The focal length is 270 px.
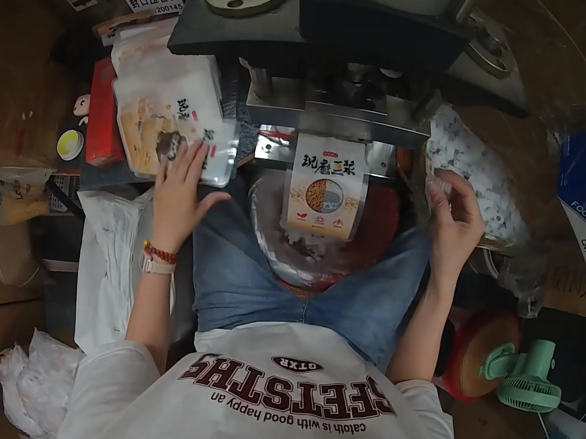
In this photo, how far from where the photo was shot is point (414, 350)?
0.319m

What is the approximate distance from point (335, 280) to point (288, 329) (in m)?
0.232

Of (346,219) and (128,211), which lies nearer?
(346,219)

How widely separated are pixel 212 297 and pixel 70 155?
40.6 centimetres

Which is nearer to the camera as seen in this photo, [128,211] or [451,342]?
[128,211]

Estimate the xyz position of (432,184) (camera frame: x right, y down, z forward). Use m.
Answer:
(0.161, -0.041, 0.279)

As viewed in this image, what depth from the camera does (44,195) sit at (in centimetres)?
42.5

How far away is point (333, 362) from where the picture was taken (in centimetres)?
29.3

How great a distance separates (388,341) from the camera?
0.490m

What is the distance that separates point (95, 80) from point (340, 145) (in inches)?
17.71

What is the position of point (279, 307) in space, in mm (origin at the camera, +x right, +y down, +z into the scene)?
(-25, 170, 505)

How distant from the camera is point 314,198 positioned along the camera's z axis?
36.2 cm

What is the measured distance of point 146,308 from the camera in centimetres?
33.7

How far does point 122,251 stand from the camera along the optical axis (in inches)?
17.11

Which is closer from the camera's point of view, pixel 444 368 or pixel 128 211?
pixel 128 211

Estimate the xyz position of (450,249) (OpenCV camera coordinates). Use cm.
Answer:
(17.7, 3.2, 26.4)

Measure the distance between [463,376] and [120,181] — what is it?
99.6cm

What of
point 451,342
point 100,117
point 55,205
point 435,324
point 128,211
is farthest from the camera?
point 55,205

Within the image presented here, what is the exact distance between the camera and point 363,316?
1.588 ft

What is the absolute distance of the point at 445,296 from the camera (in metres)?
0.290

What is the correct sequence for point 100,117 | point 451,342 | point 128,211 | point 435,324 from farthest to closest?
point 451,342 → point 128,211 → point 100,117 → point 435,324

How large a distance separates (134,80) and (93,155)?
14.1 centimetres

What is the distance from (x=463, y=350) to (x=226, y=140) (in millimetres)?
825
